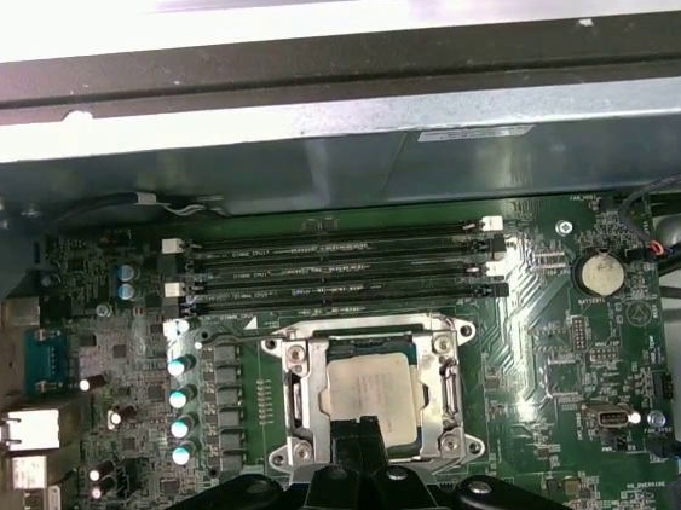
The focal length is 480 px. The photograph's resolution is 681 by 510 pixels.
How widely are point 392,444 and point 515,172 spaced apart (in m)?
0.131

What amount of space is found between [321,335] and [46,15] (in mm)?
237

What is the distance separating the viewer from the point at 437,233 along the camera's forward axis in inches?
9.17

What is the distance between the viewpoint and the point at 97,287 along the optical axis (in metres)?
0.233

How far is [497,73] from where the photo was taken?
87 millimetres

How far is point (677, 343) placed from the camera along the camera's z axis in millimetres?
247

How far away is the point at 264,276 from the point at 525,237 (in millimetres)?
128

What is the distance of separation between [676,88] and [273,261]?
6.93 inches

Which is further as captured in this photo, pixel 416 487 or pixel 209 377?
pixel 209 377

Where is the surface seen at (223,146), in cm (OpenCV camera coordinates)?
(-2.2, -2.0, 8.8)

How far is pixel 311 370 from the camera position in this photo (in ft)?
0.733

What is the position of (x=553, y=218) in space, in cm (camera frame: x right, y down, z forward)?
(10.4, -1.8, 23.6)

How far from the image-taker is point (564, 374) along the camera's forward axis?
23.2 cm

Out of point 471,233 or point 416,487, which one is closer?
point 416,487

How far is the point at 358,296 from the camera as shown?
0.762 feet

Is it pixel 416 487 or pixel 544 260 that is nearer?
pixel 416 487

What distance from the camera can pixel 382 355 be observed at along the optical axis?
223mm
